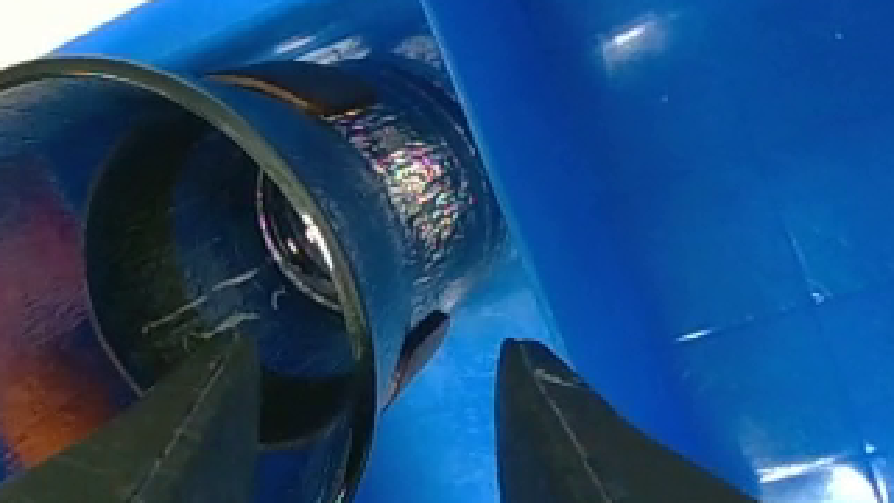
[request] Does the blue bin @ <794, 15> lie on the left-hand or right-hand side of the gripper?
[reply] It's right for the blue bin @ <794, 15>.
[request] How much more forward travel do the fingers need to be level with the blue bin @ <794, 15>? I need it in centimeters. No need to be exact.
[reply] I'd say 9 cm.
